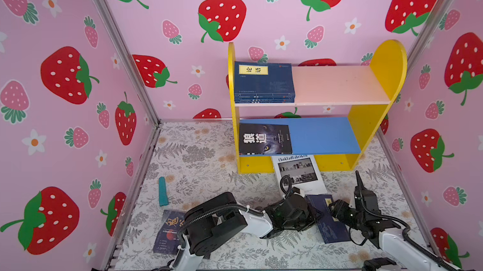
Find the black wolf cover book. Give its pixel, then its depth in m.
(255, 138), 0.954 m
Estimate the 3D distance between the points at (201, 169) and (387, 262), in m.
0.763
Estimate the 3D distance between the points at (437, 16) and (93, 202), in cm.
139.3
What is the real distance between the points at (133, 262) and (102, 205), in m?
0.232
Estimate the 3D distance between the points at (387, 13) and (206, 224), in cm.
97.2
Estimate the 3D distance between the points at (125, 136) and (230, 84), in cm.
60.9
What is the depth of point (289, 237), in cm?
85.9
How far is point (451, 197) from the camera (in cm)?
79.8
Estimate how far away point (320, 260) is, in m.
0.807
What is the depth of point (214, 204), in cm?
53.5
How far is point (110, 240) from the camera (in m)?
0.889
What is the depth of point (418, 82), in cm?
97.3
